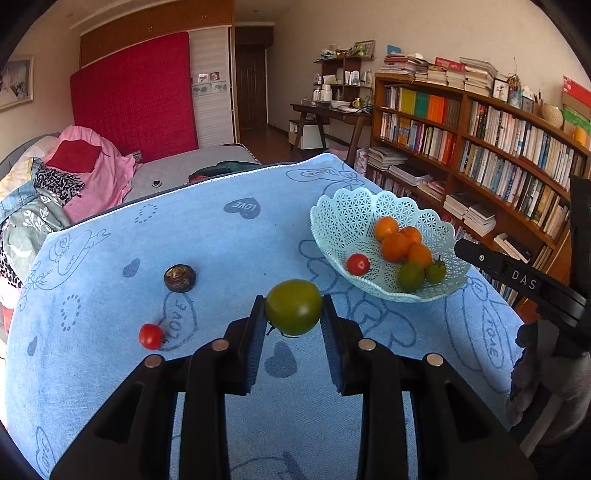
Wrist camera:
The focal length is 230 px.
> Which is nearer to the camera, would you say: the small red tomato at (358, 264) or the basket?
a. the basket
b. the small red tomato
b. the small red tomato
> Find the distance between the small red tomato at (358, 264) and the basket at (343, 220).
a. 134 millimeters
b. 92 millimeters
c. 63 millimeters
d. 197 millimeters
b. 92 millimeters
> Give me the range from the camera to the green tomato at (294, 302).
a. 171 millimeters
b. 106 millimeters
b. 106 millimeters
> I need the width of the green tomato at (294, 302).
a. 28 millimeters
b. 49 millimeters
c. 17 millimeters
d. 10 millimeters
a. 28 millimeters
